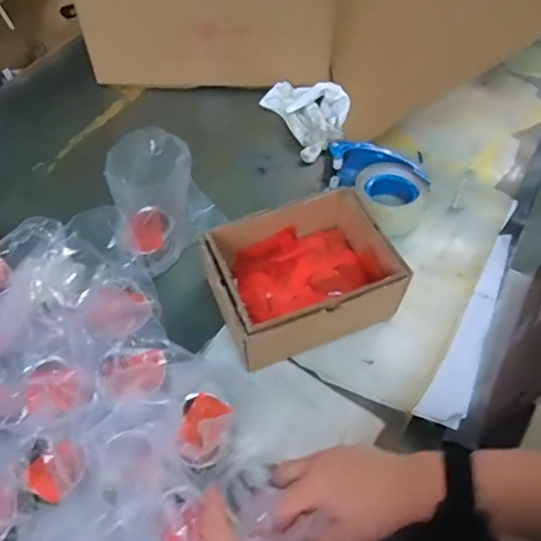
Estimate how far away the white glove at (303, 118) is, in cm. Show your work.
Opposite edges: (275, 83), (326, 149)
Physical size ≈ 13.3 cm
Size in pixels = √((326 − 275)² + (149 − 83)²) = 83 px
Focal length ≈ 520 px
Distance from the camera = focal length × physical size / size in pixels = 520 × 13.3 / 83 = 83.3 cm
